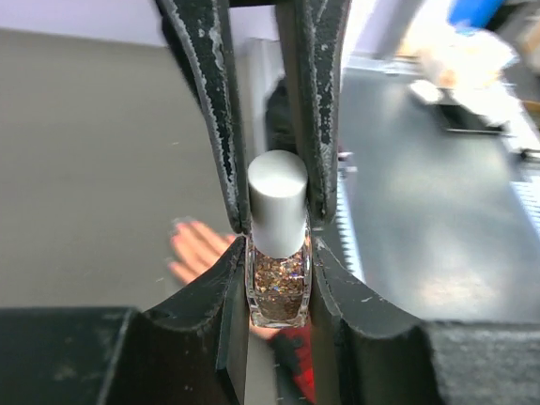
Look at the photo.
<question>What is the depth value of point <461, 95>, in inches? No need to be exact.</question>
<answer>30 inches</answer>
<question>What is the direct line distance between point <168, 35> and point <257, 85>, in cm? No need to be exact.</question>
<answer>58 centimeters</answer>
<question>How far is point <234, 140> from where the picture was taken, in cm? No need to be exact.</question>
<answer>8 centimeters</answer>
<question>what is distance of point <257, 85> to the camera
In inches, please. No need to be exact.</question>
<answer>27 inches</answer>
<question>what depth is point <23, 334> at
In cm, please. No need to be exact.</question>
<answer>3 centimeters</answer>
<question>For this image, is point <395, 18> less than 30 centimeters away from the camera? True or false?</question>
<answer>false</answer>
